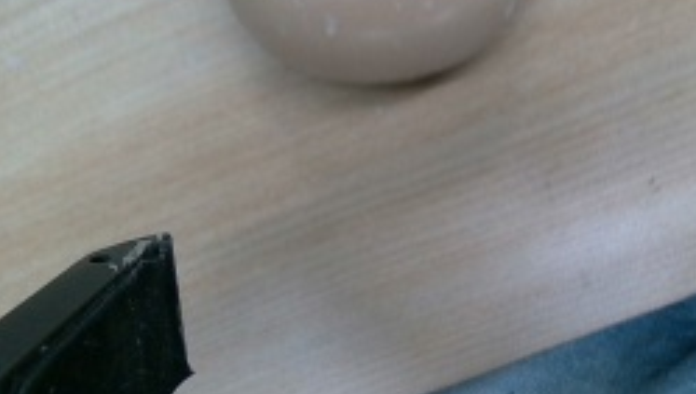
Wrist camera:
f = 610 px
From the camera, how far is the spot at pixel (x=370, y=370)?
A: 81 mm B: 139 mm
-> B
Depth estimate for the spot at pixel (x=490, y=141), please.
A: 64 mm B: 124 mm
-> B
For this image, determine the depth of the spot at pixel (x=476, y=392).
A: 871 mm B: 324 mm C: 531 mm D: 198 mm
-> D
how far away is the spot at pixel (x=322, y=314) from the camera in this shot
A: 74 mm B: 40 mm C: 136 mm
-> C
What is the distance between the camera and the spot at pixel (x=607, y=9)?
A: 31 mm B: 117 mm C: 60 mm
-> B
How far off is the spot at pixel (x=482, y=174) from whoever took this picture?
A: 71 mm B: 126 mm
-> B
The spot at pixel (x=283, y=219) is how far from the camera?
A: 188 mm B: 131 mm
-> B
